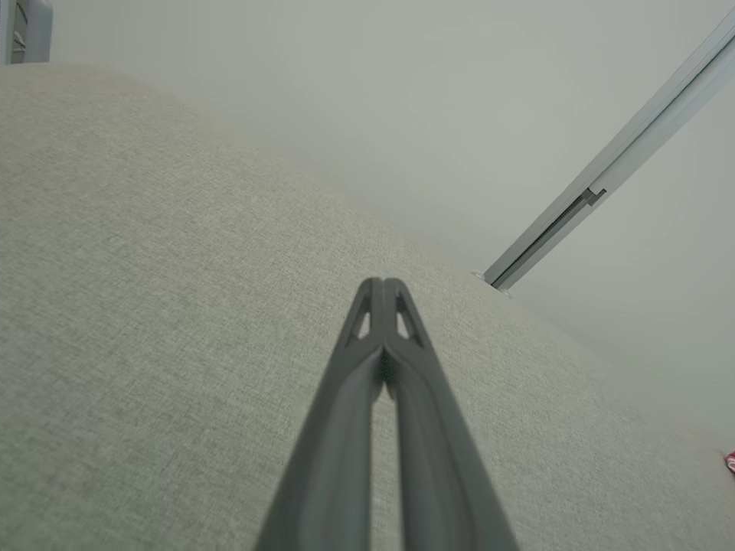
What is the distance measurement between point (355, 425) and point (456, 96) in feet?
2.140

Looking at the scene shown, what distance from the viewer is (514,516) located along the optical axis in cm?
22.3

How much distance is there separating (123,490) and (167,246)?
0.465ft

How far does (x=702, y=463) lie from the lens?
0.393m

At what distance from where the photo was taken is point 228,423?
0.184 m

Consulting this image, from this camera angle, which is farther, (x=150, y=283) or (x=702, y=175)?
(x=702, y=175)

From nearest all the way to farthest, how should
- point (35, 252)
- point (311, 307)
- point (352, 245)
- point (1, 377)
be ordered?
1. point (1, 377)
2. point (35, 252)
3. point (311, 307)
4. point (352, 245)

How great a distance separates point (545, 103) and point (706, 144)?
0.268 metres

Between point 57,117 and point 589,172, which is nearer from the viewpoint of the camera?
point 57,117

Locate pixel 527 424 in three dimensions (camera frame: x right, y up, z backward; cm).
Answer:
(12.3, -11.4, -28.5)

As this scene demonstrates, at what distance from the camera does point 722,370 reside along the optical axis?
75.8cm

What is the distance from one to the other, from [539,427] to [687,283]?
0.629m

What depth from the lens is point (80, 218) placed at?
22.7 centimetres

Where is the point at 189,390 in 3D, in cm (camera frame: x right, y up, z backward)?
(-8.4, -5.5, -18.6)

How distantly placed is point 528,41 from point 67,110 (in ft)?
1.927

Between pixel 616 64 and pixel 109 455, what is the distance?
0.727 m

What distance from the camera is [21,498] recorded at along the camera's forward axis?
0.134 m

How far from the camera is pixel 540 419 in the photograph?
0.977 feet

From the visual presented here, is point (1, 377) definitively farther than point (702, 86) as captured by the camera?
No

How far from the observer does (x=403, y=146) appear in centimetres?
67.5

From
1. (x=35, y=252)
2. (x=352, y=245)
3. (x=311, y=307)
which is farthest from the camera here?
(x=352, y=245)

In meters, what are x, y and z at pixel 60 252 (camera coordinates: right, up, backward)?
(-0.161, 0.012, -0.205)

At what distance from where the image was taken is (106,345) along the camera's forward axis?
18.3 cm
